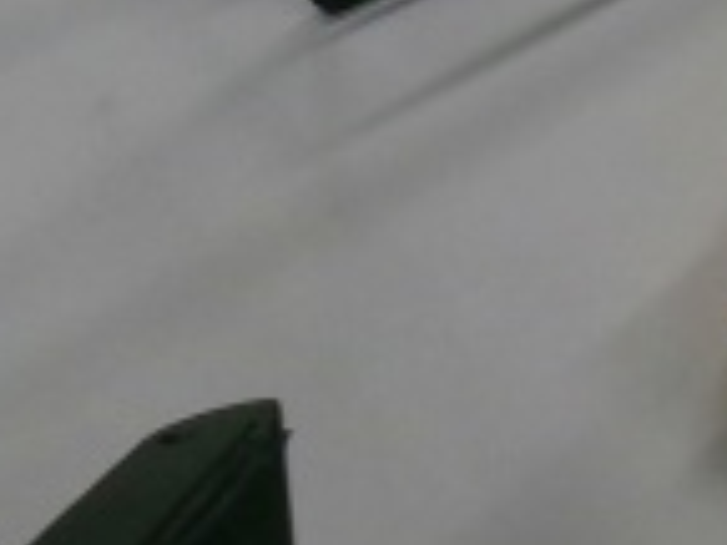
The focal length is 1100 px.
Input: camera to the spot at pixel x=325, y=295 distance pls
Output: 17 centimetres
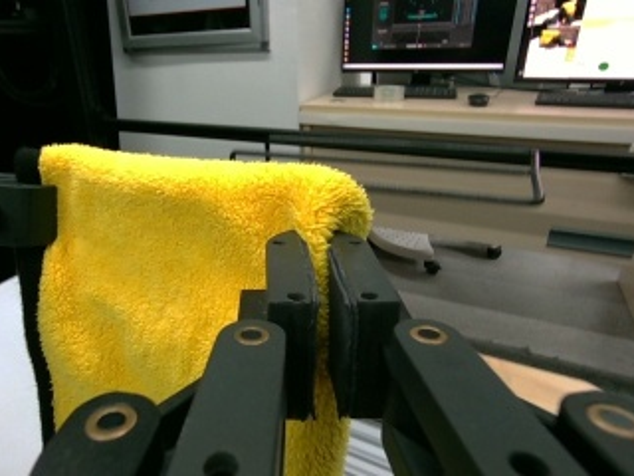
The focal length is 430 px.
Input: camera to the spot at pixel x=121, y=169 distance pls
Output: 14 centimetres
